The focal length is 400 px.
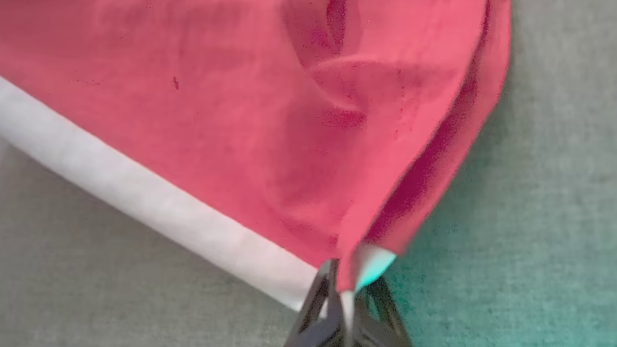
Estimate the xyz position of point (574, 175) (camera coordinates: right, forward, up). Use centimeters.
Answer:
(6.2, 9.0, 0.0)

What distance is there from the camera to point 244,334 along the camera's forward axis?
0.104 m

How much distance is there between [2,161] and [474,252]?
0.777 feet

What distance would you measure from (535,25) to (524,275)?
0.262 feet

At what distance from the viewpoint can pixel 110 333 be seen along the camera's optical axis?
12.3 centimetres

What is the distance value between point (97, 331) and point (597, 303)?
13.4 cm

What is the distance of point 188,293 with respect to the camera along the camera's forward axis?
0.119 meters

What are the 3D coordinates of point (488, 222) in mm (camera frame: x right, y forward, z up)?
(43, 93, -12)

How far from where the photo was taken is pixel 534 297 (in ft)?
0.263

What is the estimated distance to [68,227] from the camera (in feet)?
0.534

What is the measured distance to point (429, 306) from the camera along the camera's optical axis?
0.295ft

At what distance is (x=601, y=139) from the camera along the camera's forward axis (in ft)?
0.303

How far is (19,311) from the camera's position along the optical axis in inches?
5.76

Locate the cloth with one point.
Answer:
[212, 88]

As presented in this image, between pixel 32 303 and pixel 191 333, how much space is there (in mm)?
73
